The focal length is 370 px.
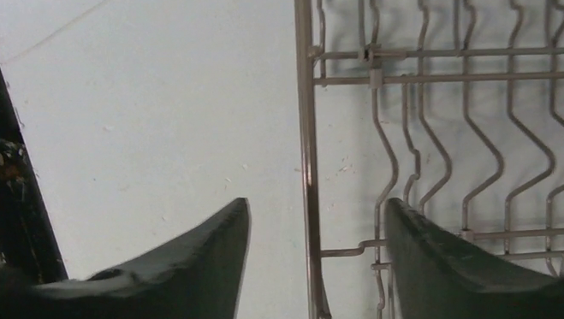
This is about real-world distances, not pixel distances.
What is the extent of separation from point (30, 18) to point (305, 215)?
0.670 ft

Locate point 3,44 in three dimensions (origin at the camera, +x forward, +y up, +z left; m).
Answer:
(0.235, 0.069, 0.165)

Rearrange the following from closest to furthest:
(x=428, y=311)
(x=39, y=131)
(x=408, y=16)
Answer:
(x=428, y=311) → (x=408, y=16) → (x=39, y=131)

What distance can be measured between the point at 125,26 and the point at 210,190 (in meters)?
0.11

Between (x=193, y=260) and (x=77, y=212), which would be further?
(x=77, y=212)

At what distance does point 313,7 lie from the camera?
223mm

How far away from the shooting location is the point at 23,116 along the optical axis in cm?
24.0

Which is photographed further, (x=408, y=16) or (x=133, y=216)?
(x=133, y=216)

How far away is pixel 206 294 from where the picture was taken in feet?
0.31

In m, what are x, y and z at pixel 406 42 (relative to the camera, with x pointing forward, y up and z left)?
(0.221, 0.073, -0.077)

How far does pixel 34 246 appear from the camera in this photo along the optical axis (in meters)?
0.25

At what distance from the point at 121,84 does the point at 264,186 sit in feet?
0.35

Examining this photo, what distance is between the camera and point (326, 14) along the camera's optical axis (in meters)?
0.22

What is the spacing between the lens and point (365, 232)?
23.8 cm

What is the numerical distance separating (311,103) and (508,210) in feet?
0.48

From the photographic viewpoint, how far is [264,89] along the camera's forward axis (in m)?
0.23

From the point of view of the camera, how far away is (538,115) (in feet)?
0.73

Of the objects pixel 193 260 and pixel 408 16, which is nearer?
pixel 193 260

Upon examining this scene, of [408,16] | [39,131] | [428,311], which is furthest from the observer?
[39,131]

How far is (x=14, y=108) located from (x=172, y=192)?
0.353 feet

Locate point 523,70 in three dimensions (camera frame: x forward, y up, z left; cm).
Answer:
(21.9, 5.7, -15.3)

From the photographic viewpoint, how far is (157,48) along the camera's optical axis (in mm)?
231

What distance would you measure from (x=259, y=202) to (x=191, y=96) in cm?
7.9
